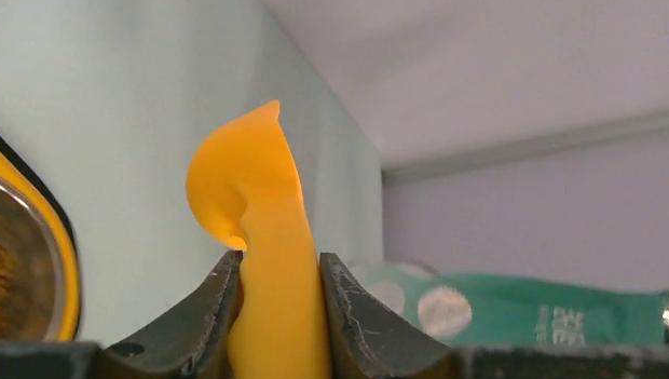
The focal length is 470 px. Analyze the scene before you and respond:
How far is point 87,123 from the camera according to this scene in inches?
13.97

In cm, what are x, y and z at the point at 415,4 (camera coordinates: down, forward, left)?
(-26.6, 69.0, -11.5)

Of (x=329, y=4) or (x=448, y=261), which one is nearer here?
(x=329, y=4)

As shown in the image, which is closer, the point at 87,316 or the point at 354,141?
the point at 87,316

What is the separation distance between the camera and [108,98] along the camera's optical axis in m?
0.378

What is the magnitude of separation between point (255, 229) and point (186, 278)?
31.1cm

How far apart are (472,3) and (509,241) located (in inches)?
18.14

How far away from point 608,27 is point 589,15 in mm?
43

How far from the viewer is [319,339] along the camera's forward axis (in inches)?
4.35

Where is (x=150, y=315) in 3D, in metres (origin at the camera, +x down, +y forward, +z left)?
(0.107, 0.378, 0.157)

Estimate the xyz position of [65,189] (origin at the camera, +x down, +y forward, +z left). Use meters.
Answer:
(0.000, 0.326, 0.200)

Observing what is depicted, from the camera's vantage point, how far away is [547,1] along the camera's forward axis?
2.262ft

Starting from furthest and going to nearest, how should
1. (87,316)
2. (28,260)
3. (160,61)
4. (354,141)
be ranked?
(354,141), (160,61), (87,316), (28,260)

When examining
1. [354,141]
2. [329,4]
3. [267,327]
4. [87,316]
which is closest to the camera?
[267,327]

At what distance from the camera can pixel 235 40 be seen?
0.578 m

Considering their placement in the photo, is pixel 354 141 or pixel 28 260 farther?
pixel 354 141

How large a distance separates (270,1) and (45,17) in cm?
39.1

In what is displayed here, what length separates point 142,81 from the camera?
418 mm

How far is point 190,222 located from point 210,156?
28.3 centimetres

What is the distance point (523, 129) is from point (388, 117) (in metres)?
0.269

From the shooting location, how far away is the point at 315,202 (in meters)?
0.700

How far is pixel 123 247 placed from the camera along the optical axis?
365mm

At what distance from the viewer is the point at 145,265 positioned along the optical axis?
15.06 inches
